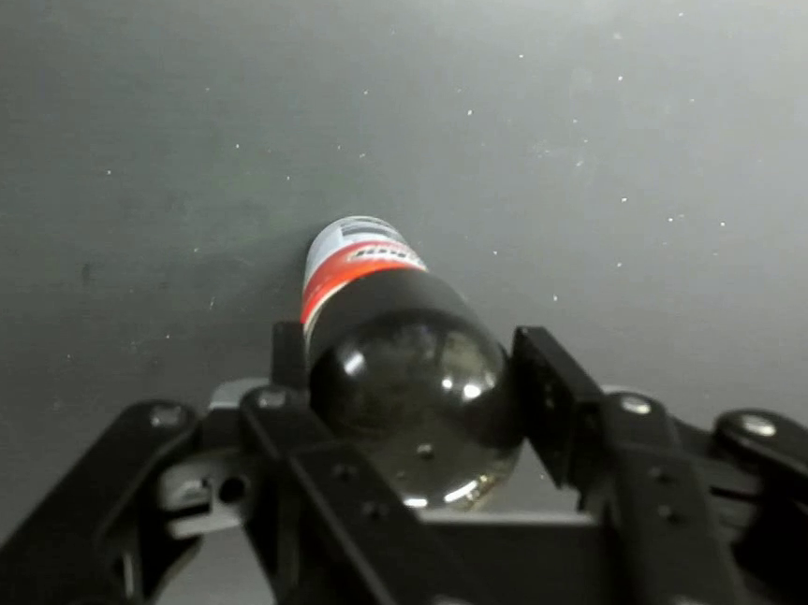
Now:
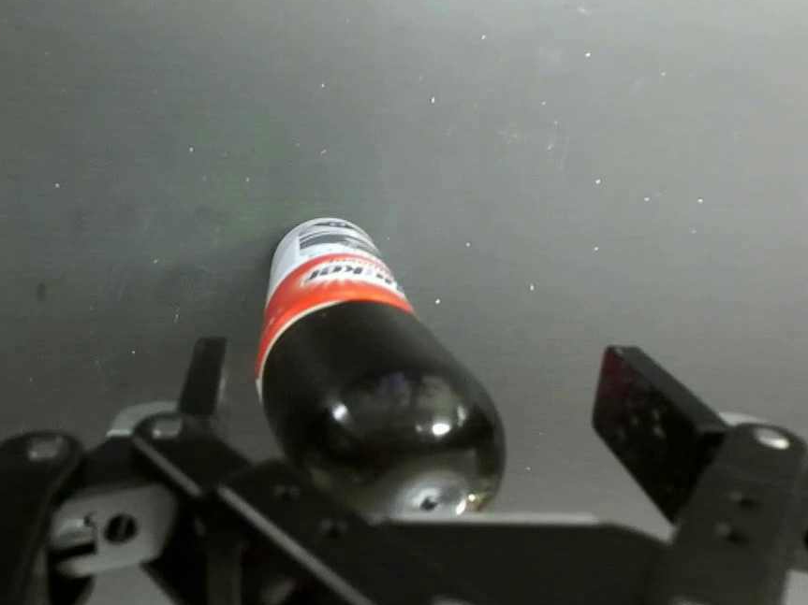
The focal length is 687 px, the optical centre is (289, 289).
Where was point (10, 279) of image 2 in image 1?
[57, 258]
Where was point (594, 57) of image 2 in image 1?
[626, 80]
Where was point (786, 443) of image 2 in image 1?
on the gripper
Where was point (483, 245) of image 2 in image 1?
[510, 253]
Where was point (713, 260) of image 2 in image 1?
[733, 281]
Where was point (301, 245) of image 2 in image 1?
[339, 237]
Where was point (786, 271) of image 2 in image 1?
[804, 297]
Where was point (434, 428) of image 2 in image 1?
[461, 386]
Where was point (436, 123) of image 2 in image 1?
[471, 134]
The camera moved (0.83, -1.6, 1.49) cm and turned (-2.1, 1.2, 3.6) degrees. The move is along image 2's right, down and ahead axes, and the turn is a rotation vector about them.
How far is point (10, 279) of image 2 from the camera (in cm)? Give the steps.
Match in image 1: (57, 258)
Lens distortion: small
Corrected for the turn = (57, 258) rotated by (2.1, -1.2, -3.6) degrees = (38, 248)
Shift in y = 248 - 279 = -31 px
Pixels from centre = 248 - 289 = -41 px
Depth = (focal length * move down - pixels from centre * move ahead) / shift = (687 * (-1.6) - (-41) * 1.49) / (-31) = (-1099.2 - (-61.09)) / (-31) = -1038.11 / (-31) = 33.5 cm
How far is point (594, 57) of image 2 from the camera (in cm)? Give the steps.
Match in image 1: (626, 80)
Lens distortion: small
Corrected for the turn = (626, 80) rotated by (2.1, -1.2, -3.6) degrees = (598, 34)
Shift in y = 34 - 57 = -23 px
Pixels from centre = 34 - 289 = -255 px
Depth = (focal length * move down - pixels from centre * move ahead) / shift = (687 * (-1.6) - (-255) * 1.49) / (-23) = (-1099.2 - (-379.95)) / (-23) = -719.25 / (-23) = 31.3 cm
